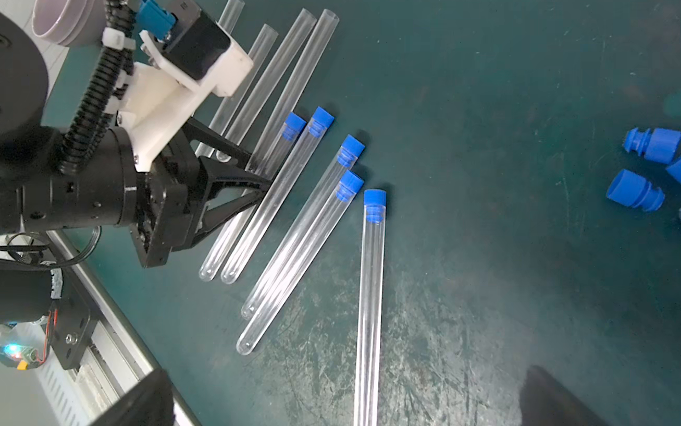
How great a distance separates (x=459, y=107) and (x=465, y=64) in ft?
0.10

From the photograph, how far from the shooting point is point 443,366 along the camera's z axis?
21.7 centimetres

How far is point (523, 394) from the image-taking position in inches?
7.67

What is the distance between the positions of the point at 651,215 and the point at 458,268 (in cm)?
9.9

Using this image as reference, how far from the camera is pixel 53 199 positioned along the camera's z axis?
188 mm

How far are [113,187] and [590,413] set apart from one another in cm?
23.1

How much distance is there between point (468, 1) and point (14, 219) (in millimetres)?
305

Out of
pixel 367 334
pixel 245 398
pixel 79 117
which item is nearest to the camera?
pixel 79 117

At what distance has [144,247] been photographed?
229mm

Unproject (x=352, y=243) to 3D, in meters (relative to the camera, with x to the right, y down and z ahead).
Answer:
(0.009, 0.020, 0.258)

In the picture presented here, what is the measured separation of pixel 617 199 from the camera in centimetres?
18.0

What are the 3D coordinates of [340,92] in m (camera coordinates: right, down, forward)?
(0.001, -0.093, 0.284)

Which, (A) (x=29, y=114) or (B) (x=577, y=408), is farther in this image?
(A) (x=29, y=114)

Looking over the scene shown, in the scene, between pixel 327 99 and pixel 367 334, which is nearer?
pixel 367 334

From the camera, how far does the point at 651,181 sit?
0.595ft

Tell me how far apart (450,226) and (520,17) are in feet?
0.45

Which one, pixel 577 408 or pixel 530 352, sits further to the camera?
pixel 530 352

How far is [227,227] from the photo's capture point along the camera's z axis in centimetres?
31.9

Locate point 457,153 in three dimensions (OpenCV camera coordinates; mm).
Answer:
(78, -38, 231)

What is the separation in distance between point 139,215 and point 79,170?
0.155 feet

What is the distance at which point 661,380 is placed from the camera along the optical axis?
0.17 m

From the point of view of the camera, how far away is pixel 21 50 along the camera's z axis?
0.408 ft

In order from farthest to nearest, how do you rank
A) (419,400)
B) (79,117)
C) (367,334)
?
(367,334) → (419,400) → (79,117)
